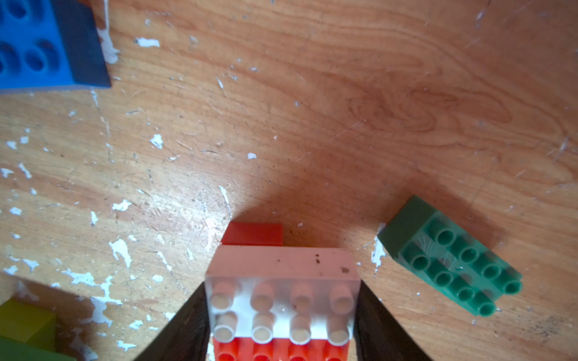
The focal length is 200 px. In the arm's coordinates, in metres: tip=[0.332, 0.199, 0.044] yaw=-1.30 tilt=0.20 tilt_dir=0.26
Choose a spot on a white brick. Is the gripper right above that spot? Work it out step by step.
White brick: at (281, 266)
Where the gripper would land: (284, 292)
Offset right in the image ~ -0.001 m
Offset up in the image ~ 0.018 m
Image right, in the arm's axes = (cos(yaw), sin(yaw)) = (cos(-1.30), sin(-1.30)) = (0.267, -0.964)
Image up, in the arm's axes = (-sin(yaw), cos(yaw)) = (0.964, 0.267)
Move = offset right * image right + offset up * image up = -0.001 * (0.267, -0.964) + 0.018 * (0.964, 0.267) = (0.017, 0.006) m
Goal = tip + move = (0.332, 0.199) + (0.017, 0.006) = (0.349, 0.205) m
Length of the move = sqrt(0.017**2 + 0.006**2) = 0.018 m
Lined up (within 0.02 m)? 0.018 < 0.02, so yes
